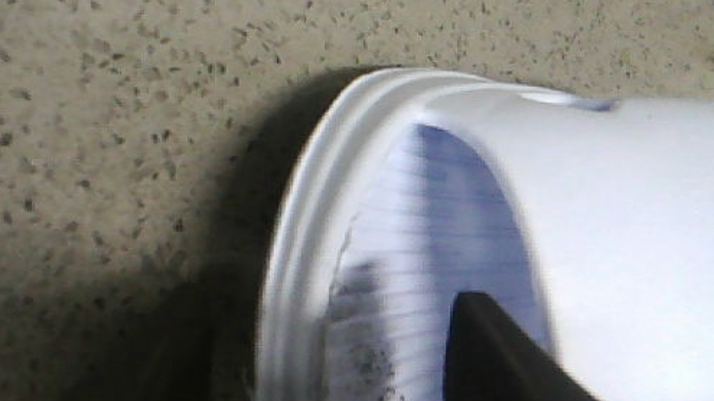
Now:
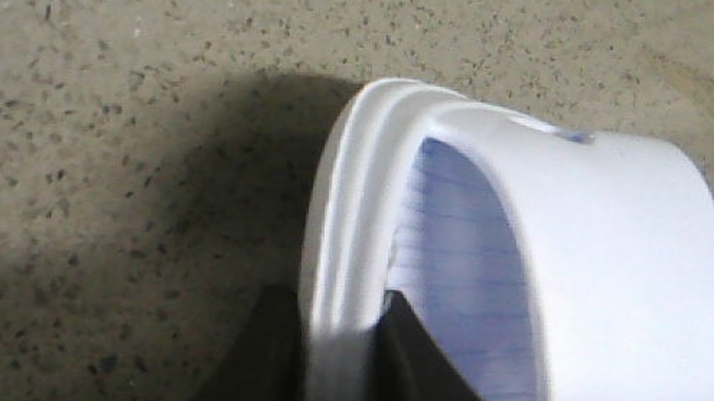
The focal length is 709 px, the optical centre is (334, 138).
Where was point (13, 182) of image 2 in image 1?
[120, 140]
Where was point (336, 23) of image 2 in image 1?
out of view
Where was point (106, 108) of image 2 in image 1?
[210, 67]
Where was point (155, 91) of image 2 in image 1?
[257, 51]
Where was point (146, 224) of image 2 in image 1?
[249, 190]
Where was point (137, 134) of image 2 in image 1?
[241, 96]
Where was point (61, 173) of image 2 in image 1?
[167, 133]
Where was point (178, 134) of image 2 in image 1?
[279, 98]
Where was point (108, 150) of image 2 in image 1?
[213, 111]
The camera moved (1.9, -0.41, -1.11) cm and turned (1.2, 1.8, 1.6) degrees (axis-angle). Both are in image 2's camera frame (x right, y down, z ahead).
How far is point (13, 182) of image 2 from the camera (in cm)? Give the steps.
Same point in image 1: (120, 140)
Lens distortion: small
With the camera's turn undone = (120, 140) rotated by (-1.2, -1.8, -1.6) degrees = (96, 161)
Parallax in x = 96 − 13 = 83 px
Pixels from centre = 96 − 334 = -238 px
Depth = (focal length × move right − pixels from centre × move ahead) / parallax = (709 × 1.9 − (-238) × (-1.11)) / 83 = (1347.1 − 264.18) / 83 = 1082.92 / 83 = 13.0 cm
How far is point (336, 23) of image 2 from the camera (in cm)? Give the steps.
Same point in image 1: out of view, so can't triangulate
Depth ≈ 20.4 cm
